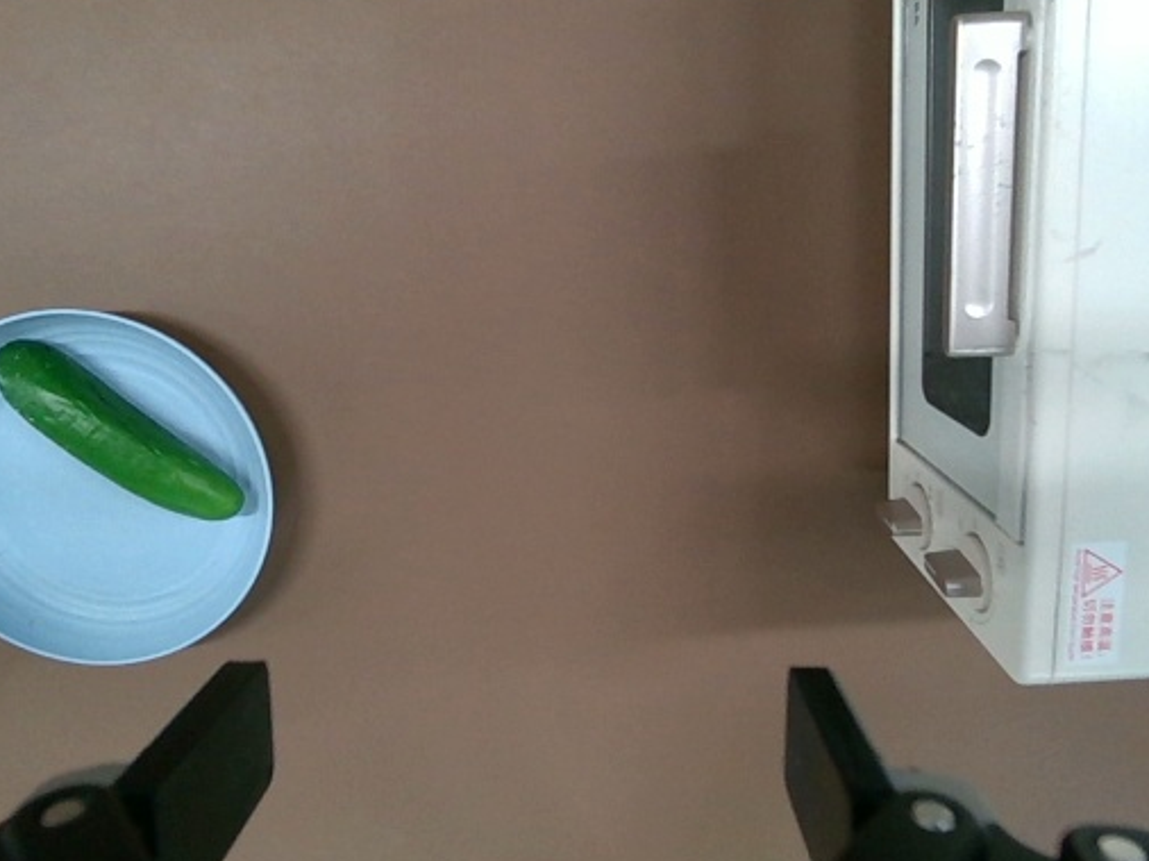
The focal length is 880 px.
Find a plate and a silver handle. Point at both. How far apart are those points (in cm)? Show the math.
Plate: at (53, 557), depth ≈ 55.7 cm
Silver handle: at (982, 325), depth ≈ 35.1 cm
Gap across the image ≈ 52.3 cm
Depth gap = 55.7 - 35.1 = 20.6 cm
Distance = √(gap across the image² + depth gap²) = √(52.3² + 20.6²) = 56.2 cm
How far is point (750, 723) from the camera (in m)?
0.596
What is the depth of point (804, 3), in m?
0.508
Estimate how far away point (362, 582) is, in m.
0.570
